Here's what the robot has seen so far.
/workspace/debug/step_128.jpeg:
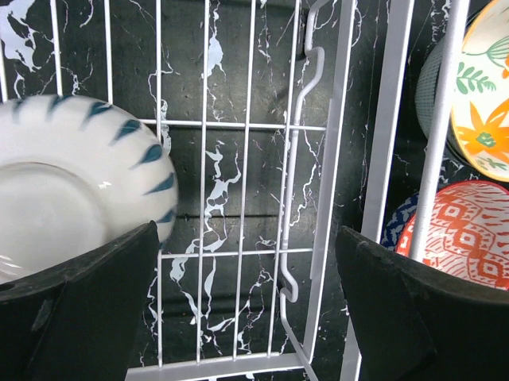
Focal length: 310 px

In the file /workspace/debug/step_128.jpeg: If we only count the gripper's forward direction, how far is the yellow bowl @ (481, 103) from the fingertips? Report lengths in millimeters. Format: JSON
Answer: {"estimate_mm": 125}
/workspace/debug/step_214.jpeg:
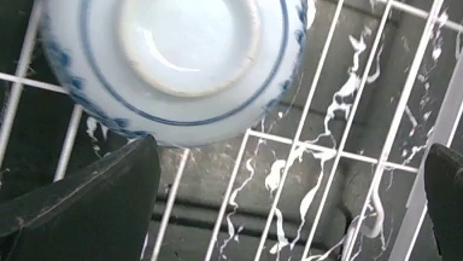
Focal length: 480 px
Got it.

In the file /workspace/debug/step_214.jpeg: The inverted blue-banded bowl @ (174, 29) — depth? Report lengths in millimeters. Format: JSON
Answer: {"estimate_mm": 165}
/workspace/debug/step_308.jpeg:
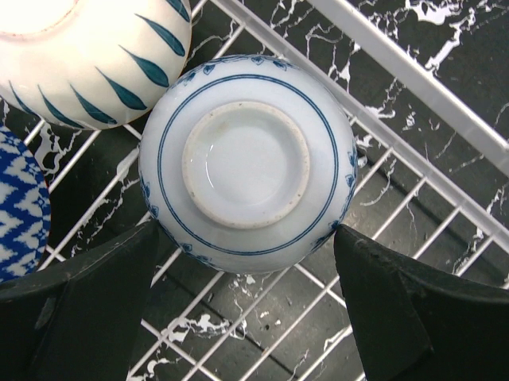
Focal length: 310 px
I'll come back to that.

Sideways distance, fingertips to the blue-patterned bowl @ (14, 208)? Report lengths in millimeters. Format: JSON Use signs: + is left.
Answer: {"left_mm": 114}
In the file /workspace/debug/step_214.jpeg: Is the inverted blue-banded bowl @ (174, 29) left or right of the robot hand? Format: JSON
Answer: {"estimate": "left"}
